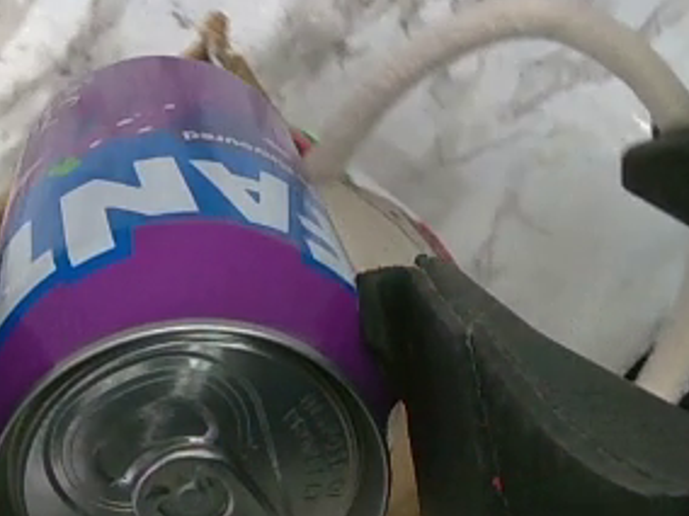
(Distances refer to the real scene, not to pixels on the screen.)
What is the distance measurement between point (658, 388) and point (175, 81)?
13.8 cm

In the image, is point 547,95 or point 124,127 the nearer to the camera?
point 124,127

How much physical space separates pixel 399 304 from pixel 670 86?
10.1cm

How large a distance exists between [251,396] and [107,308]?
0.85 inches

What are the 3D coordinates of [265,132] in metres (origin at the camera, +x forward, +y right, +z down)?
(0.180, -0.015, -0.024)

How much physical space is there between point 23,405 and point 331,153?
0.15 m

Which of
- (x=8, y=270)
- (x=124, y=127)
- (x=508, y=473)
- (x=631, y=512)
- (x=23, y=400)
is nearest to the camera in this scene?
(x=631, y=512)

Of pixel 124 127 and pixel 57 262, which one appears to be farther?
pixel 124 127

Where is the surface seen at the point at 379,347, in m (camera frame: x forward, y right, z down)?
(0.135, 0.004, 0.012)

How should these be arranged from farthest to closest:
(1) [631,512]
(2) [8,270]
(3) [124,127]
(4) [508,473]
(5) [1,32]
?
(5) [1,32] → (3) [124,127] → (2) [8,270] → (4) [508,473] → (1) [631,512]

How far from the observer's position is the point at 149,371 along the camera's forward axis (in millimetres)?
119

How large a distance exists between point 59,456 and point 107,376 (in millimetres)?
13

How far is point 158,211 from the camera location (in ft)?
0.43

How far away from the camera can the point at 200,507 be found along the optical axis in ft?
0.42

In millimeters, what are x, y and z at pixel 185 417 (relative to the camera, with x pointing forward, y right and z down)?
(123, -21, 20)

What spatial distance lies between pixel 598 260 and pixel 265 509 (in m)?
0.33

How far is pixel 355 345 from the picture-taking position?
132 millimetres

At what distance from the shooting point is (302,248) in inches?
5.35

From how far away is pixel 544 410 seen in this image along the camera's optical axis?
3.55 inches

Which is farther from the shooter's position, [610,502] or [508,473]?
[508,473]

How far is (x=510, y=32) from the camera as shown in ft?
0.69

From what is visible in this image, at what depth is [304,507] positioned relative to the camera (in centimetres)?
13.5

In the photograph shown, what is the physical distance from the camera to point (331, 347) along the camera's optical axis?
127 mm
